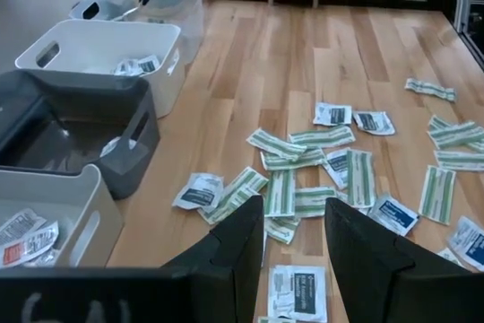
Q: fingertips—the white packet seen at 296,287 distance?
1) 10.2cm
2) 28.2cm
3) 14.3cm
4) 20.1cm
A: 4) 20.1cm
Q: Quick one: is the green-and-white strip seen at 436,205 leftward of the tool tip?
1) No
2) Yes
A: 1) No
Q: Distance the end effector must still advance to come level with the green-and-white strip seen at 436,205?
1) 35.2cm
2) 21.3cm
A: 2) 21.3cm
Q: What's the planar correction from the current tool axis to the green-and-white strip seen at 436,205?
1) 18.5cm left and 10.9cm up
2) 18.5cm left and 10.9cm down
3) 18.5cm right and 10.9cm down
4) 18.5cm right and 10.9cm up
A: 3) 18.5cm right and 10.9cm down
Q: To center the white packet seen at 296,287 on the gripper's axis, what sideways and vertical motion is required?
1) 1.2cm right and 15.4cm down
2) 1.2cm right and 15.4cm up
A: 1) 1.2cm right and 15.4cm down
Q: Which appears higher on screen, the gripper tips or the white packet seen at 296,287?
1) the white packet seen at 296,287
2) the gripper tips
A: 2) the gripper tips
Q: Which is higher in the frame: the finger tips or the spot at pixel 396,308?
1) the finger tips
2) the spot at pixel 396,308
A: 1) the finger tips
